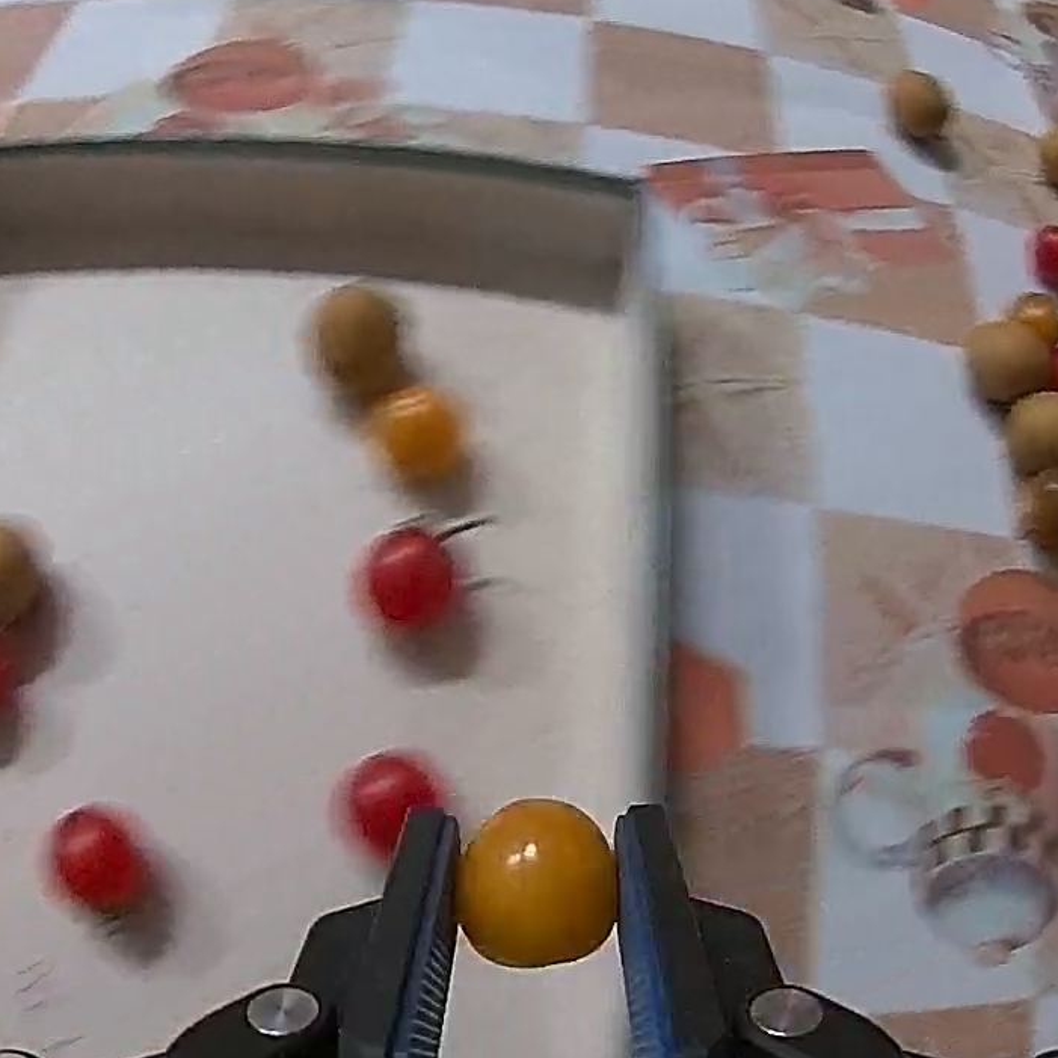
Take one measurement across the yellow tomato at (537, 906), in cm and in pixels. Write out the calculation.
Actual size ≈ 2.2 cm
Edge pixels: (537, 799), (537, 968)
Apparent size = 968 − 799 = 169 px
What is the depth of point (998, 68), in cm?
32.0
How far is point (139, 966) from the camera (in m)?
0.172
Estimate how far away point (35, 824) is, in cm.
17.8
